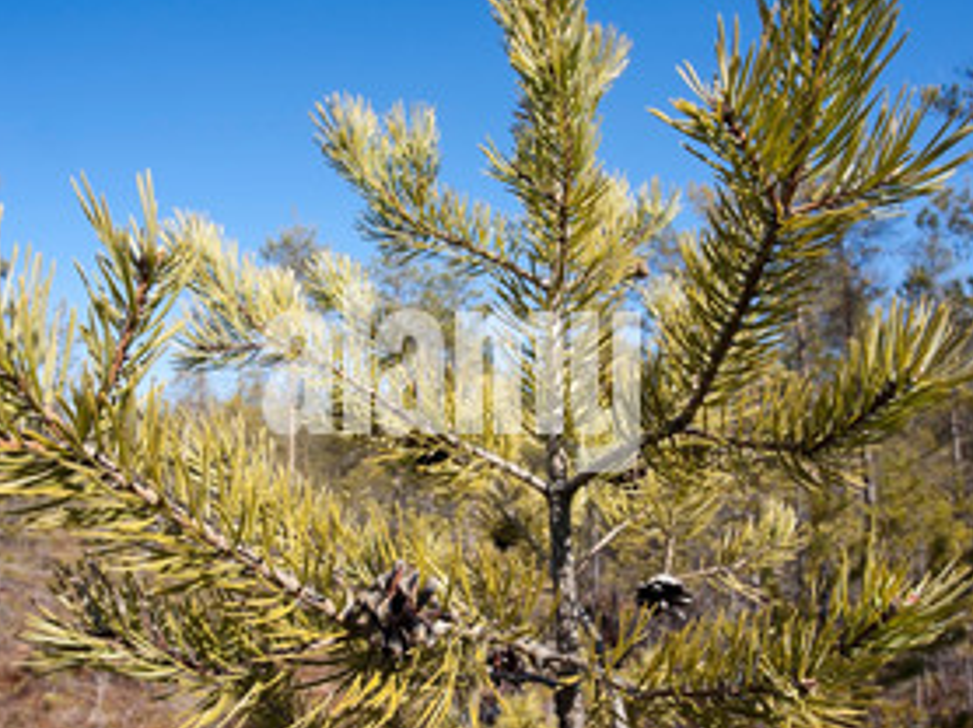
Please report the distance between the lens and the surface at (908, 614). Answer in centimeters. Roughly is fine. Just the number.
Answer: 37
Please identify which of the surface at (873, 614) and the surface at (589, 348) is nearest the camera.
Answer: surface at (873, 614)
distance the surface at (236, 519) and the pine cone at (397, 610)
Answer in centimeters. Roughly is fine. Just the number.
Answer: 8
Distance of the pine cone at (397, 610) from the lens in centimeters? Roughly is fine. Just the number.
Answer: 36
Estimate how far from the lens the surface at (236, 519) is. Answer in centimeters. Roughly is fine. Just the number.
Answer: 36
In three-dimensional space, how far apart are the surface at (589, 348) and the surface at (873, 614) in centimeters? Roughly is fine. Just the number.
Answer: 20
